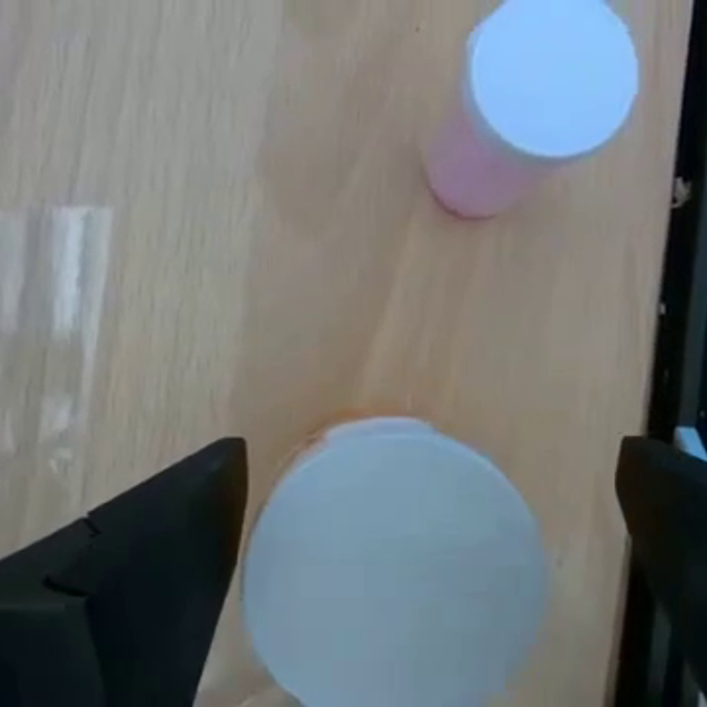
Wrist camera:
(1) When pixel columns are numbered from the left, which object has the smaller column index, the pink bottle near (521, 107) or the large orange bottle near (393, 560)?
[A] the pink bottle
[B] the large orange bottle
Solution: B
(2) To centre the pink bottle near (521, 107) by extending the frame, which side should I extend, right or left?
[A] right
[B] left
Solution: A
